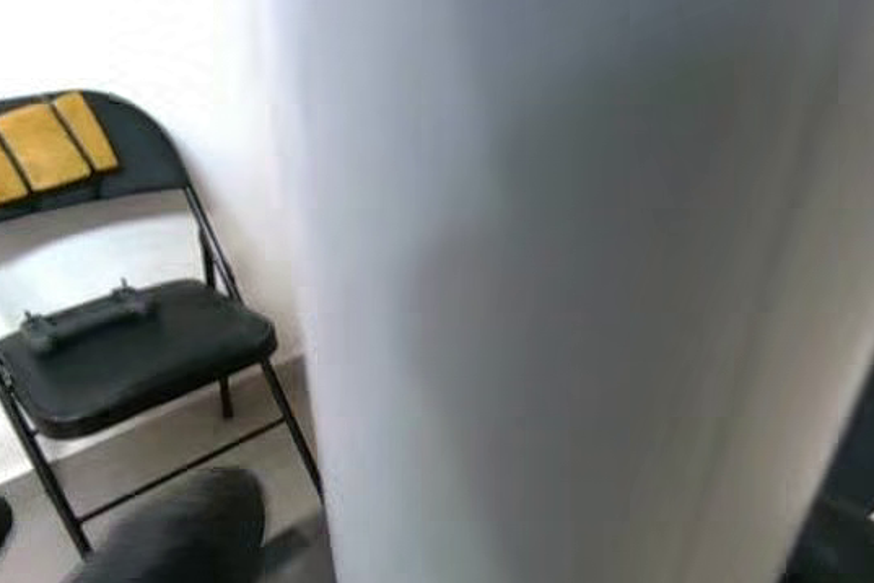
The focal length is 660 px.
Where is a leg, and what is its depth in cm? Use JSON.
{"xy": [552, 407], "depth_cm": 4.7}
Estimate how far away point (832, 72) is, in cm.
3.7
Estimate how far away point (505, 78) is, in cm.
3.8
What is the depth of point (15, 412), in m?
0.929
